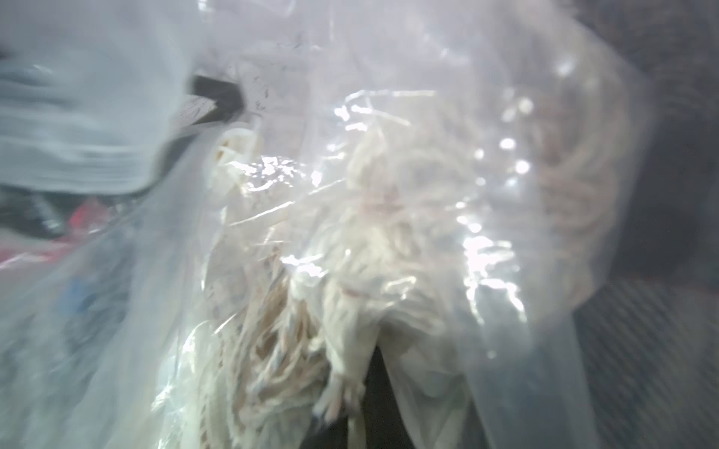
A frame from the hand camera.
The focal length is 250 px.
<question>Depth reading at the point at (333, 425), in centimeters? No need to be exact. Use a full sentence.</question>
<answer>In camera coordinates, the point at (333, 425) has a depth of 6 cm.</answer>
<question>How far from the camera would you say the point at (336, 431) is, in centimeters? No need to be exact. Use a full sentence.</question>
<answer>Relative to the camera, the point at (336, 431) sits at a depth of 6 cm.</answer>
